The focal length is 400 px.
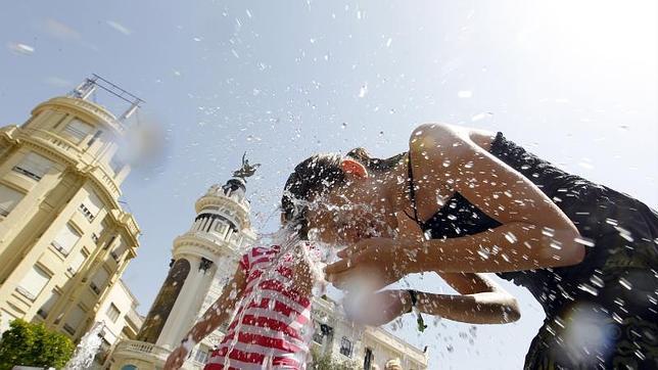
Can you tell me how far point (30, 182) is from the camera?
30594 mm

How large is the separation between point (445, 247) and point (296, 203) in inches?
62.2

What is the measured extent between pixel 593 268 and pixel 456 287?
3.58ft

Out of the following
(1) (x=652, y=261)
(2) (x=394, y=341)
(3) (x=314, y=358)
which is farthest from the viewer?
(2) (x=394, y=341)

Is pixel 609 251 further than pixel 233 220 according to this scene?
No

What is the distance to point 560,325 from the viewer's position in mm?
1530

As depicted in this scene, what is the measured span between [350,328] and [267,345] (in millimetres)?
705

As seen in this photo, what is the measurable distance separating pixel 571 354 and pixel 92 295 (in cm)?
4375

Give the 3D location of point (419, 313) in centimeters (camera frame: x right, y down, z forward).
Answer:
(48, 69, 212)

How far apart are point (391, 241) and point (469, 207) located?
59 centimetres

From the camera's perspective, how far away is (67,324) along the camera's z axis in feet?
111

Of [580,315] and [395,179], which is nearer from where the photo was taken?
[580,315]

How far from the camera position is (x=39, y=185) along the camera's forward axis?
3088 cm

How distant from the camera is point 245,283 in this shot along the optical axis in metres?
3.29

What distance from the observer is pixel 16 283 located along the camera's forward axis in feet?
91.7

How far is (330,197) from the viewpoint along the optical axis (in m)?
2.72

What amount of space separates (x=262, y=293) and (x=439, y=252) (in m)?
1.68

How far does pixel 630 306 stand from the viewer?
1.37 m

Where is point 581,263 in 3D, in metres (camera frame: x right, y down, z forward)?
(0.98, 0.30, 1.54)

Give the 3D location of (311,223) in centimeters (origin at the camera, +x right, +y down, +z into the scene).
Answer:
(-13, 28, 287)

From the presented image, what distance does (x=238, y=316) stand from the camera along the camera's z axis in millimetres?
2891

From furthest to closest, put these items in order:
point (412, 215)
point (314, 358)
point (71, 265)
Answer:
1. point (71, 265)
2. point (314, 358)
3. point (412, 215)
